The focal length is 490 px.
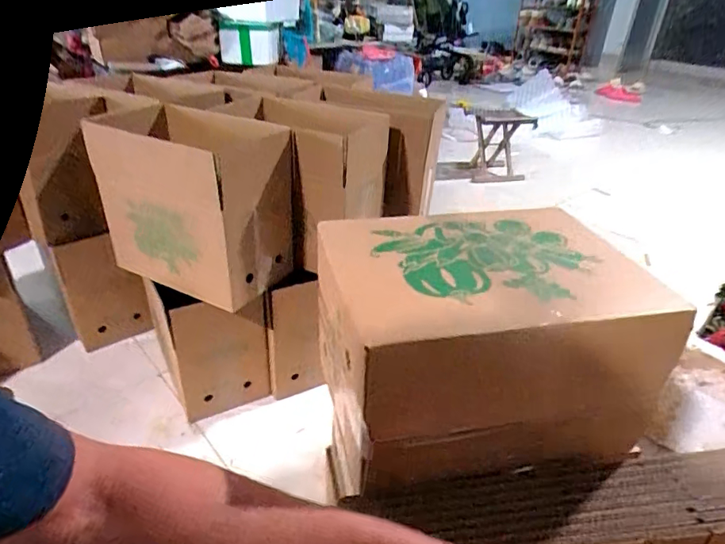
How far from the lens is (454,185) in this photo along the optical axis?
2.13 metres

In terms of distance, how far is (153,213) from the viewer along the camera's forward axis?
791mm

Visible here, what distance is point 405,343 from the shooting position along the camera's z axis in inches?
13.90

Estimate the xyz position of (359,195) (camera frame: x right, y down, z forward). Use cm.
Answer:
(-0.6, -15.4, 99.0)

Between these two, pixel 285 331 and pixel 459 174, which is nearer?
pixel 285 331

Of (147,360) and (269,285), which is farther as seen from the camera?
(147,360)

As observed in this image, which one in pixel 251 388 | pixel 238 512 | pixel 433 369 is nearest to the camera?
pixel 238 512

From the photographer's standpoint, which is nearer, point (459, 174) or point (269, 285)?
point (269, 285)

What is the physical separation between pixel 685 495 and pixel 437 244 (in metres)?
0.31

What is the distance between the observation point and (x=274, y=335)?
942 mm

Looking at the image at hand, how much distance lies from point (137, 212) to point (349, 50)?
1.71 metres

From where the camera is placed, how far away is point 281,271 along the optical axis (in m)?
0.89

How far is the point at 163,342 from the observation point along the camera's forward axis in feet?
3.40

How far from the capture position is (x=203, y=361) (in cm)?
90.1

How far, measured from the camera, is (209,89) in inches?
39.22

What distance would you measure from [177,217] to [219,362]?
0.30 meters

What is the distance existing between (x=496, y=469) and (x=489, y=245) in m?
0.20

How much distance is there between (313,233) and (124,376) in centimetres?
58.6

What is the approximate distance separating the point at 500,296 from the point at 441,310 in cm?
5.5

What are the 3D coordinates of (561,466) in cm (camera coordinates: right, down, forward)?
(18.2, 17.7, 44.8)

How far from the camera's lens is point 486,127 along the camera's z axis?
2.15m

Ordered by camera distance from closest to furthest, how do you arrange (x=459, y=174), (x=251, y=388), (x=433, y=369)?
(x=433, y=369) < (x=251, y=388) < (x=459, y=174)

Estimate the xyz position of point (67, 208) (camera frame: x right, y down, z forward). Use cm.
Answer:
(-57.8, -12.5, 96.5)
